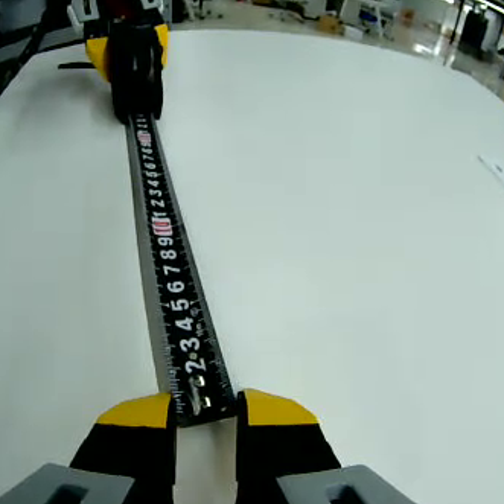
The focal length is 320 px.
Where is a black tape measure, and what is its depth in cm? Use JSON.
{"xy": [198, 384], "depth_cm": 11.5}
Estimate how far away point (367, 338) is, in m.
0.143
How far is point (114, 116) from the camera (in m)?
0.289
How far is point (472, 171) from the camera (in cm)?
24.9
